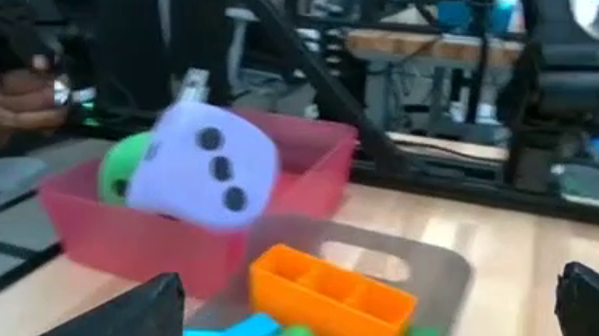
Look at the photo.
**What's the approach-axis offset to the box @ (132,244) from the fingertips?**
About 0.255 metres along the axis.

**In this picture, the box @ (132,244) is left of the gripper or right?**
It's left for the box @ (132,244).

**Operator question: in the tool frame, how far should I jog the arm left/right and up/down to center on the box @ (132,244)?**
The gripper should go 0.158 metres left and 0.101 metres down.

